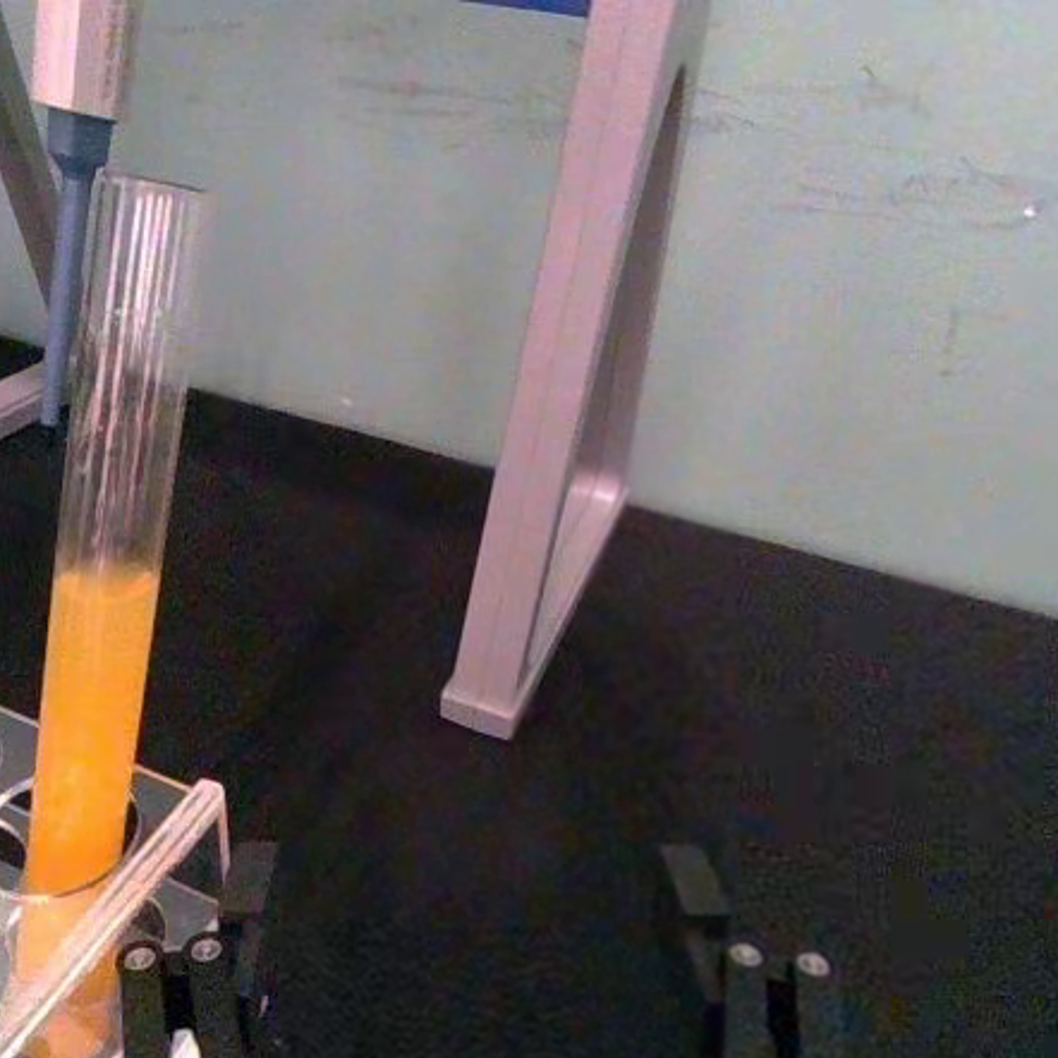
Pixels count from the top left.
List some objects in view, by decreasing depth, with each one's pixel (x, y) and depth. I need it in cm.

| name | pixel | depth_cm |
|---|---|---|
| gray pipette stand | [558, 499] | 28.1 |
| pipette | [82, 49] | 26.5 |

